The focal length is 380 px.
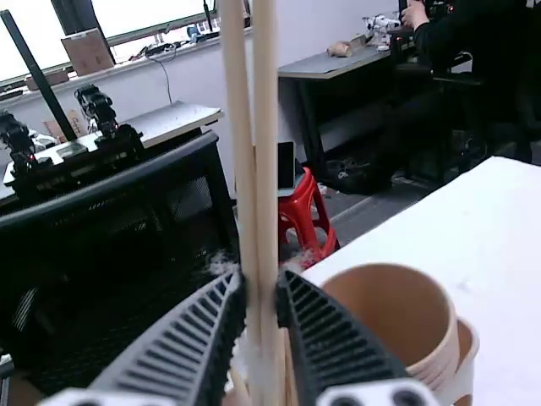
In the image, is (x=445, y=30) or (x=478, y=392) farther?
(x=445, y=30)

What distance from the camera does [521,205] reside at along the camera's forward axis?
48.1 cm

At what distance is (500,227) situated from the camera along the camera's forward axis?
1.509 feet

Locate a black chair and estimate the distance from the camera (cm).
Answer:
(111,245), 53.1 cm

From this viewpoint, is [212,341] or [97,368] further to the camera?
[97,368]

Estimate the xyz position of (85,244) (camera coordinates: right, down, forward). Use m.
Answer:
(-0.234, 0.061, 0.511)

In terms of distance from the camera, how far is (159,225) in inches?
21.94

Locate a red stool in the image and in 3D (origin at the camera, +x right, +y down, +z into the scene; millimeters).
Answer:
[304,216], at (119, 50, 1080)

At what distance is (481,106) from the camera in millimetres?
1192

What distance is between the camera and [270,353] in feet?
0.459

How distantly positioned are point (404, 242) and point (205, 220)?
0.969ft

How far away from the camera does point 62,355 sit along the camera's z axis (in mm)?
569

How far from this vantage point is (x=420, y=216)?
0.510m

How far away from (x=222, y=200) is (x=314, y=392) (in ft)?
1.737

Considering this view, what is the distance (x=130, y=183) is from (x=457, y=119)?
1206mm

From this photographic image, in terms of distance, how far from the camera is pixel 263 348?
0.458 feet

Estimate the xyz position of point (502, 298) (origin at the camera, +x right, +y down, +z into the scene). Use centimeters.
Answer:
(23.6, 9.8, 37.9)

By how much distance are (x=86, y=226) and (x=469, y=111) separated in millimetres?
1176

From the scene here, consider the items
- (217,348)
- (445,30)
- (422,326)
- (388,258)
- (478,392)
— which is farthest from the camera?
(445,30)
